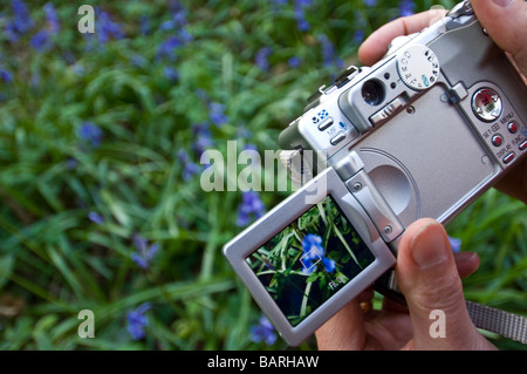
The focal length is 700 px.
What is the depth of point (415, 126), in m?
0.279
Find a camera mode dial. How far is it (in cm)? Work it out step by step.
Position in the image: (418, 67)
Edge pixels: (408, 47), (428, 88)
Span in the image = √((428 - 408)² + (88 - 47)²) = 46 px
Physical span ≈ 1.8 cm
Distance from the camera = focal length · physical span / span in the image = 700 · 1.8 / 46 = 27.4 cm
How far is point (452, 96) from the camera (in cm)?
28.2
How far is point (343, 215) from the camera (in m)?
0.270
